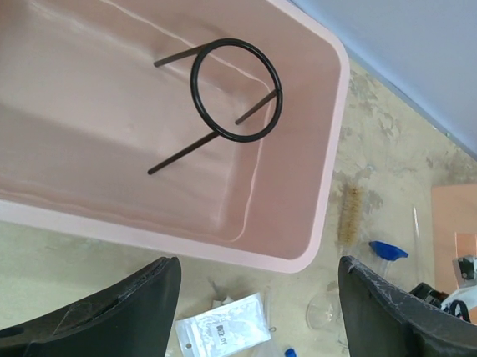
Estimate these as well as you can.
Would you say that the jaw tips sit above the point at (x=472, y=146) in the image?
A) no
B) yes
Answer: A)
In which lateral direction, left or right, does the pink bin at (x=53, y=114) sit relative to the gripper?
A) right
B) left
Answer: B)
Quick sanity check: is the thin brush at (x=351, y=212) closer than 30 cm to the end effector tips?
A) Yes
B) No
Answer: B)
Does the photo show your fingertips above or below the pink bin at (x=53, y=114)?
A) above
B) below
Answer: B)
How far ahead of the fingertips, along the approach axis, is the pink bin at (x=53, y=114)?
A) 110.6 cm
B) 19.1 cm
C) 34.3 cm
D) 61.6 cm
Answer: B)
